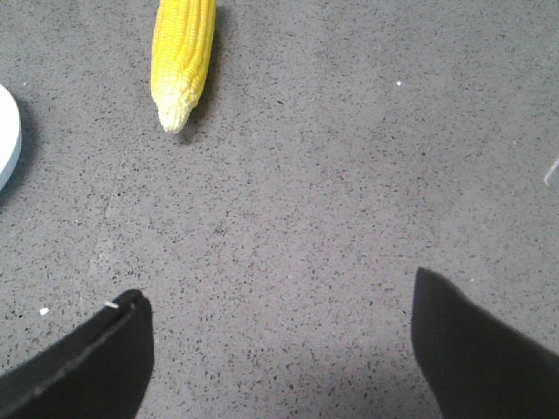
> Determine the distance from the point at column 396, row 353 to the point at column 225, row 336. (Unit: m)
0.102 m
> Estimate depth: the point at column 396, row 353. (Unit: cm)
I'd estimate 25.4 cm.
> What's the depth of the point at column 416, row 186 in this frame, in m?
The camera is 0.317 m from the point at column 416, row 186.
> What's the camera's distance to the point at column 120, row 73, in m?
Depth: 0.390 m.
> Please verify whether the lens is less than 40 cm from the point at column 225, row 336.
Yes
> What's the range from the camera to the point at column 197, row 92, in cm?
About 34.4 cm.
